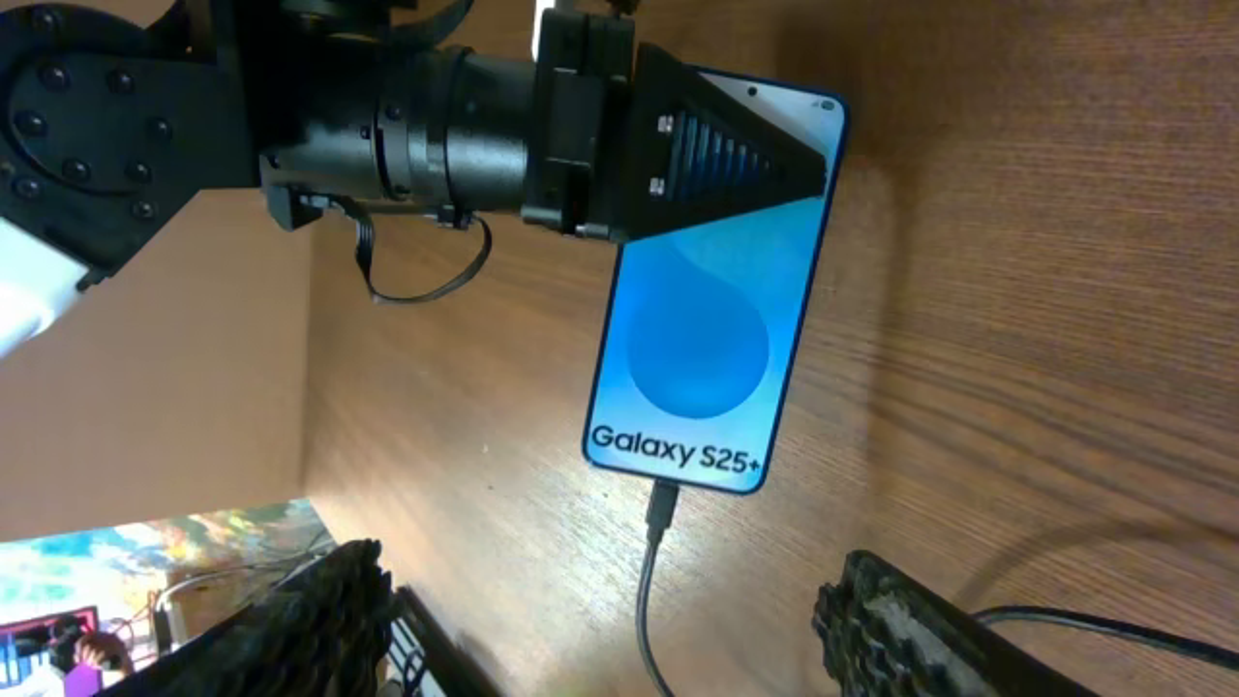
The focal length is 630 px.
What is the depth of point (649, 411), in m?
0.24
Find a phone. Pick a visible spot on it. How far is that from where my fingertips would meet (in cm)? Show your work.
Where the fingertips would meet: pixel (612, 577), depth ≈ 9.5 cm
Phone: pixel (711, 283), depth ≈ 24.2 cm
Ahead = object depth - fingertip depth = 24.2 - 9.5 = 14.7 cm
Right of the fingertips ≈ 3.8 cm
Down from the fingertips ≈ -5.9 cm
Distance = √(ahead² + right² + down²) = √(14.7² + 3.8² + (-5.9)²) = 16.3 cm
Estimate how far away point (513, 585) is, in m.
0.46
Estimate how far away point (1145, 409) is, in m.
0.19
